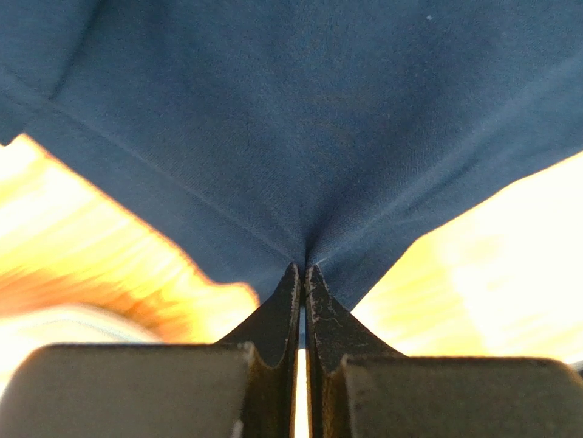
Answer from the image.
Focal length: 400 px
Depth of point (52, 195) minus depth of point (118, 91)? 2.7 centimetres.
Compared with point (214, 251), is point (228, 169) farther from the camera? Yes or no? No.
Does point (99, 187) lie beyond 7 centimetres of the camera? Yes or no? Yes.
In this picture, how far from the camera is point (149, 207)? 17.3 centimetres.
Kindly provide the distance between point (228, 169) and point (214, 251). 4.5 centimetres.
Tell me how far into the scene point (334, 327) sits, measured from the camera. 8.6 centimetres.
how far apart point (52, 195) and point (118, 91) 6.0 centimetres.
